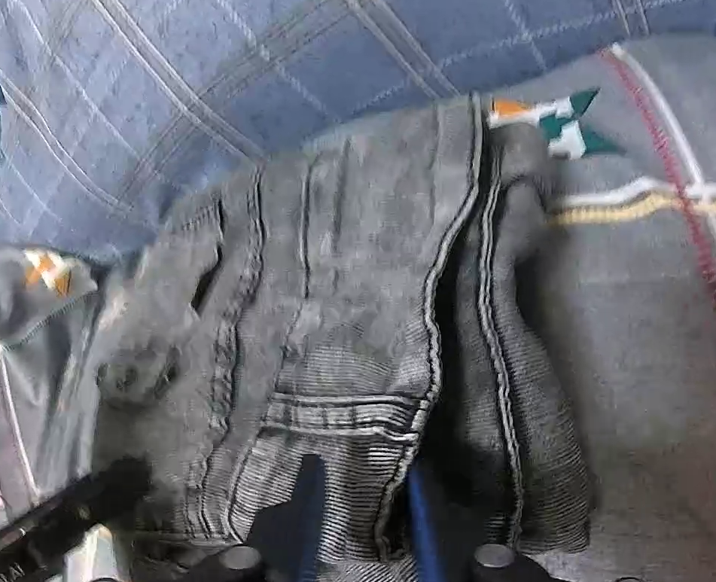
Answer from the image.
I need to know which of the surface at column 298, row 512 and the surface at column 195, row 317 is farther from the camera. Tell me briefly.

The surface at column 195, row 317, it's more distant.

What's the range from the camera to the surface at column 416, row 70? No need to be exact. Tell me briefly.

288 mm, roughly.

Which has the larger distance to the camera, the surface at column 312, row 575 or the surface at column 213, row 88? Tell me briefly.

Probably the surface at column 213, row 88.

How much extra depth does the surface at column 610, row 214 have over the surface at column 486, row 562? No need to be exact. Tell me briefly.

Roughly 101 mm.

